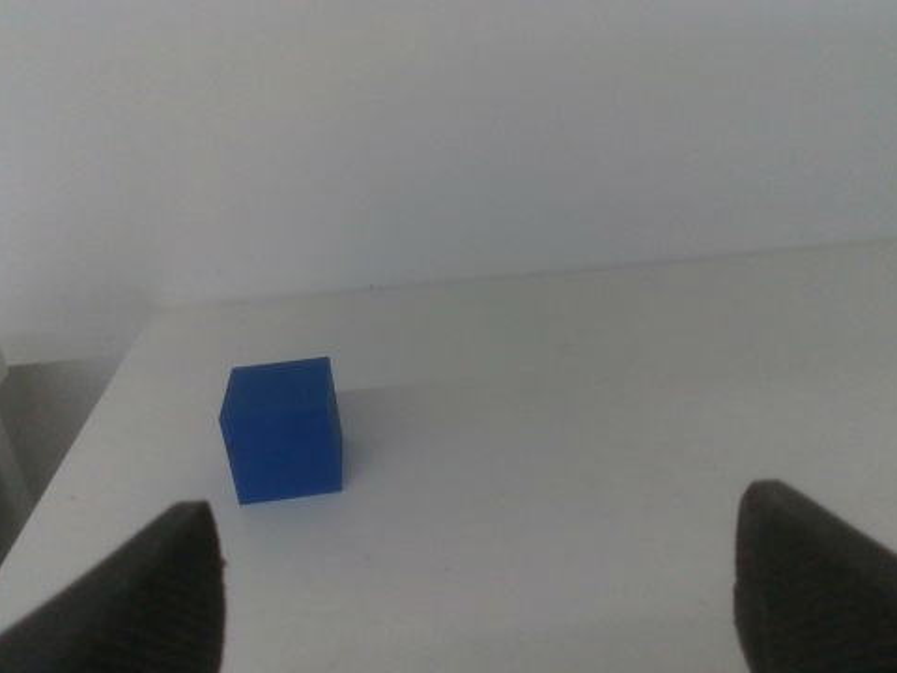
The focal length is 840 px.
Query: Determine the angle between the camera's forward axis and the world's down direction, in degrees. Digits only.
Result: 64
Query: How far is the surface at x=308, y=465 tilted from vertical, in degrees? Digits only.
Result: 3
